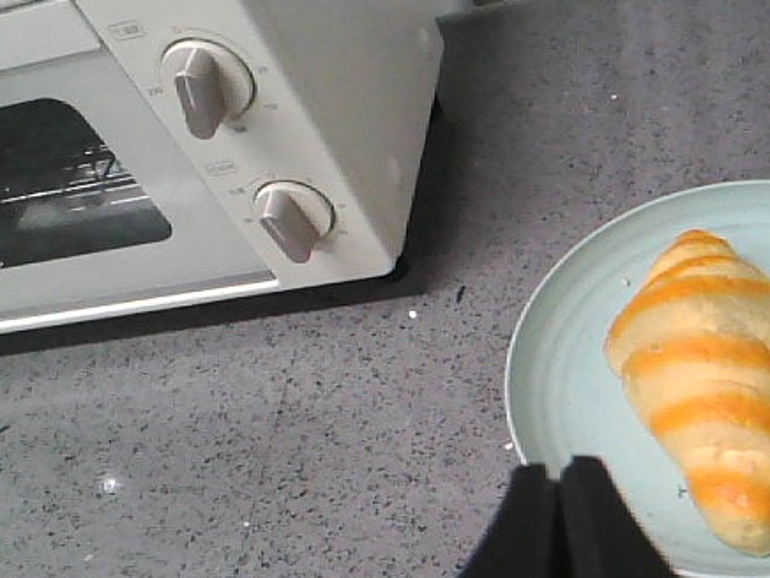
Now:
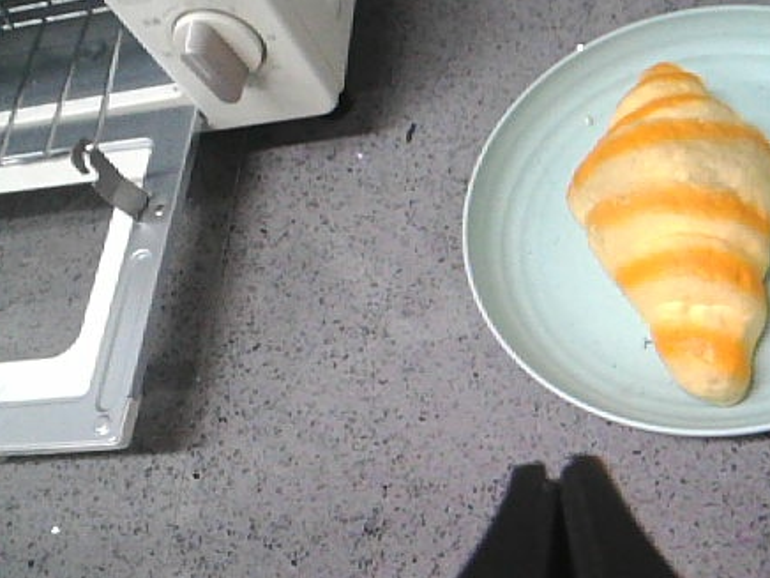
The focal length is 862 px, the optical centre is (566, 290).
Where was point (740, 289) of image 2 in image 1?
out of view
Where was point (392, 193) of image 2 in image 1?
[441, 348]
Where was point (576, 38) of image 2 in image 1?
[615, 210]
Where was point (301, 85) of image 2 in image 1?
[363, 249]
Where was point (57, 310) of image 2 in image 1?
[122, 458]
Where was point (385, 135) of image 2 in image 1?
[437, 296]
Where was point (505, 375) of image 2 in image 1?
hidden
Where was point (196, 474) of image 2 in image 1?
out of view
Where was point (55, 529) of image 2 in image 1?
out of view
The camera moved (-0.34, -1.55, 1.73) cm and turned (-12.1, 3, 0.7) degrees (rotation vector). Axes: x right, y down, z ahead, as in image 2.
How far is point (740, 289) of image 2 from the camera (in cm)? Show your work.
Match in image 1: out of view, so can't triangulate
Estimated depth ≈ 31.0 cm
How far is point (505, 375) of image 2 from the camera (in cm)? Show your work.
Match in image 1: hidden, so can't triangulate
Estimated depth ≈ 35.0 cm
